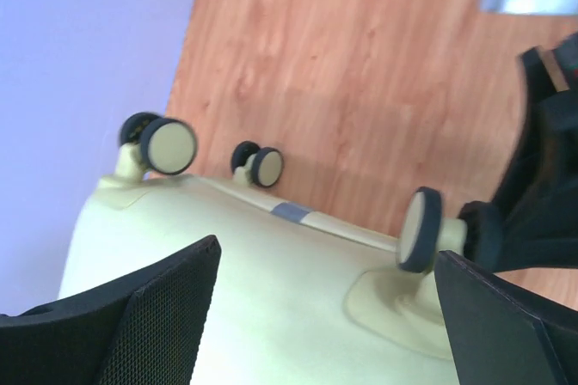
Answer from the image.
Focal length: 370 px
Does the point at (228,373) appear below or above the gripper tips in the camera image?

The point at (228,373) appears below the gripper tips in the camera image.

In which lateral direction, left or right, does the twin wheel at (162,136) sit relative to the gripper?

The answer is left.

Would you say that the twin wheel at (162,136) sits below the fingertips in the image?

No.

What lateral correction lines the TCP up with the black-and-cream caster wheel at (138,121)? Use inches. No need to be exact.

Approximately 7 inches to the left.

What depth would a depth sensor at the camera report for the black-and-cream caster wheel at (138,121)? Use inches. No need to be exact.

I'd say 14 inches.

